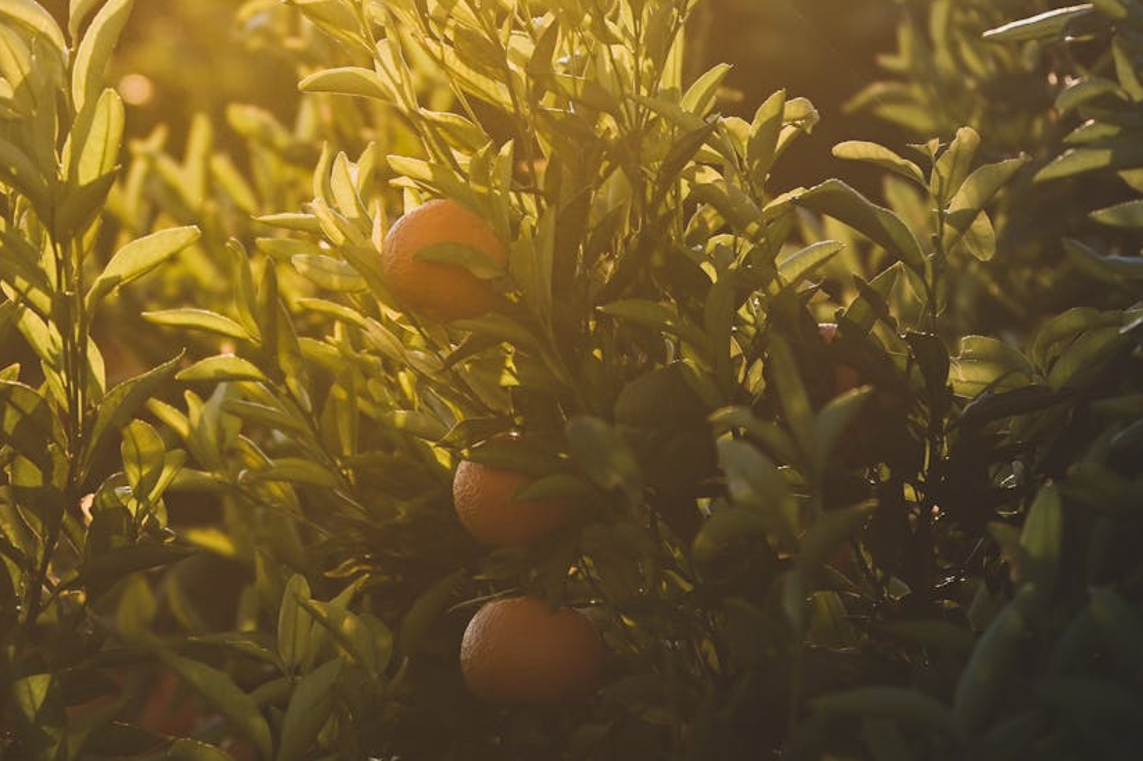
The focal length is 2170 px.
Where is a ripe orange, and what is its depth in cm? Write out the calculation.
Position in the image: (531, 654)
Opposite edges: (461, 647), (604, 658)
Size in the image = √((604 − 461)² + (658 − 647)²) = 143 px
Physical size ≈ 6.7 cm
Distance = focal length × physical size / size in the image = 2170 × 6.7 / 143 = 101.7 cm
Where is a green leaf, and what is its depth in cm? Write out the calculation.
Position in the image: (989, 668)
Opposite edges: (963, 729), (1024, 593)
Size in the image = √((1024 − 963)² + (729 − 593)²) = 149 px
Physical size ≈ 5.8 cm
Distance = focal length × physical size / size in the image = 2170 × 5.8 / 149 = 84.5 cm
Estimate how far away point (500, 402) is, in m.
1.046
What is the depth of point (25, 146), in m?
1.019
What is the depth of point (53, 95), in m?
1.027
